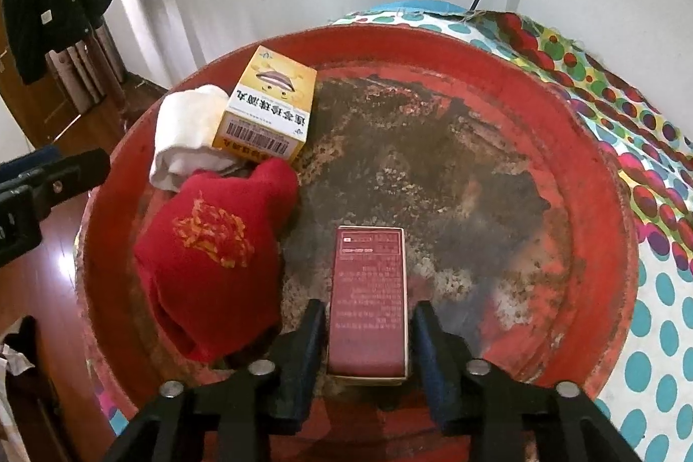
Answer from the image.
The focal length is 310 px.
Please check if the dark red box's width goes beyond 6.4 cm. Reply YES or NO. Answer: NO
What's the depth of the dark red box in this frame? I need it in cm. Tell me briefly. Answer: Depth: 10.1 cm.
